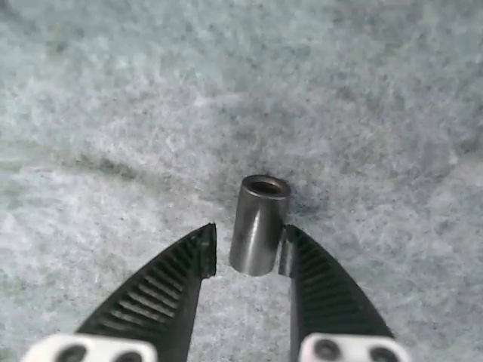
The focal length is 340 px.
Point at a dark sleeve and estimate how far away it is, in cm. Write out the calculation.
Location: (259, 222)
Edges: (248, 275), (268, 176)
Span in the image = sqrt((268 - 248)**2 + (275 - 176)**2) = 101 px
Actual span ~ 3.7 cm
Distance from the camera = focal length * actual span / span in the image = 340 * 3.7 / 101 = 12.5 cm
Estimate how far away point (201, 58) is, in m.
0.112
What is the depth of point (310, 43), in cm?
10.9
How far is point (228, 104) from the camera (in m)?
0.119
